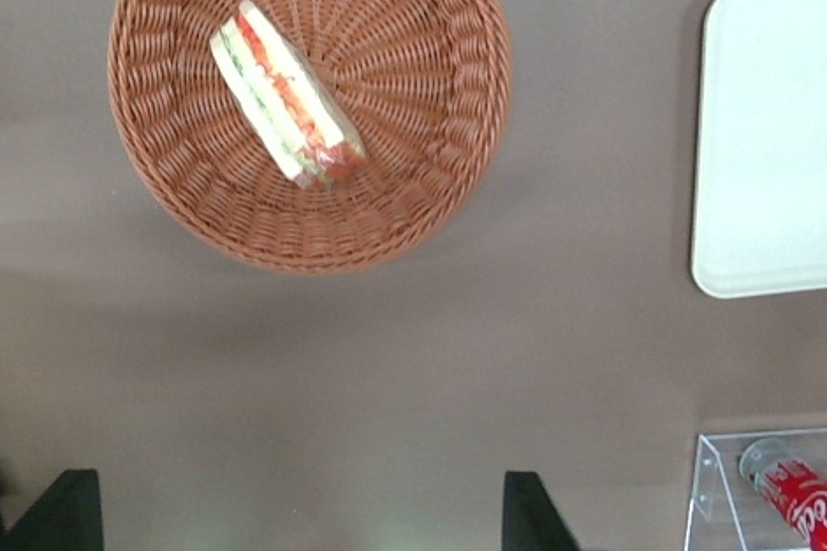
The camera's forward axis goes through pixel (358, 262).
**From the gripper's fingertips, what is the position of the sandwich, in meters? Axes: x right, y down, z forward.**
[-0.035, -0.162, 0.294]

